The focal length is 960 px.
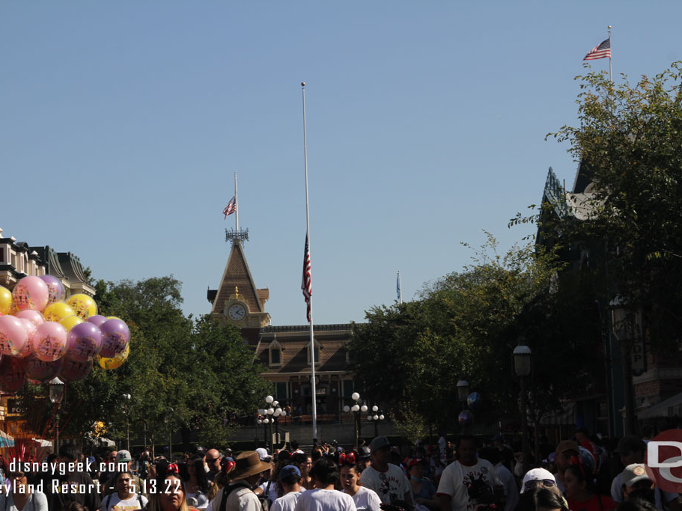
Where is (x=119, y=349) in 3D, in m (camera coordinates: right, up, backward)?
(-4.34, -1.85, -18.76)

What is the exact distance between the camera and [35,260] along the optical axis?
182 feet

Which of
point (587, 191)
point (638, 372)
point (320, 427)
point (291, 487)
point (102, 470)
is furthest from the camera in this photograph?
point (320, 427)

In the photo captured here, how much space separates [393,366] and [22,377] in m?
49.3

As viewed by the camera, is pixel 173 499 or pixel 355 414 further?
pixel 355 414

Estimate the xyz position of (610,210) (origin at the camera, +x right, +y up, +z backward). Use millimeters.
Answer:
(5343, 890, -19060)

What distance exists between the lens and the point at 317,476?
8389 mm

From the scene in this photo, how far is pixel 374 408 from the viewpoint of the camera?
164 ft

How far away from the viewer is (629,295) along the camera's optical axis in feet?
62.5

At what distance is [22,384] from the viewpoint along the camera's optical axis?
18.2m

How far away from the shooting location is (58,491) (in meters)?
12.2

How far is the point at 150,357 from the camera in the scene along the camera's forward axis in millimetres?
45802

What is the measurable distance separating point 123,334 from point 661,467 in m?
13.6

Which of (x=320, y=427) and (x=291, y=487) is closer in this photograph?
(x=291, y=487)

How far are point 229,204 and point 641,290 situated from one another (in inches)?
2413

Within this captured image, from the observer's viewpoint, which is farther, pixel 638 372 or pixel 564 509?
pixel 638 372

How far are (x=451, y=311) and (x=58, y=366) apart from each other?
2869 centimetres

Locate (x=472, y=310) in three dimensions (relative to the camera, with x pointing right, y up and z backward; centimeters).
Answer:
(456, -189, -3323)

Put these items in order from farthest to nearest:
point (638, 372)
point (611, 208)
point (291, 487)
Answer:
point (638, 372) → point (611, 208) → point (291, 487)

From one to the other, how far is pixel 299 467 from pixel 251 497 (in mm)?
5532

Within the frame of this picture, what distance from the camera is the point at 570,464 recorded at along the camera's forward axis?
7758 mm

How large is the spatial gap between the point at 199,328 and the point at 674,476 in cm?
6437

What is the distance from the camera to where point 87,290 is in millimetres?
62679
